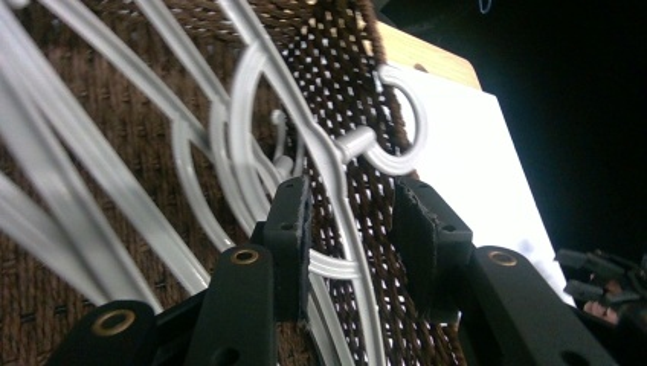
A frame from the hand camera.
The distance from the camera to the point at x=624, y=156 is 119.3 centimetres.
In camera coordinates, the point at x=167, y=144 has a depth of 23.4 centimetres.
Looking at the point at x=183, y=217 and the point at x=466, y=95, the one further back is the point at x=466, y=95.
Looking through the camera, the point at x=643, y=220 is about 116.4 centimetres away.
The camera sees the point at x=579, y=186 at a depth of 129.5 centimetres.
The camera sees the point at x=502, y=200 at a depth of 57.2 centimetres.
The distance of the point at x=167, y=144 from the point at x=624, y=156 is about 154.8 centimetres.
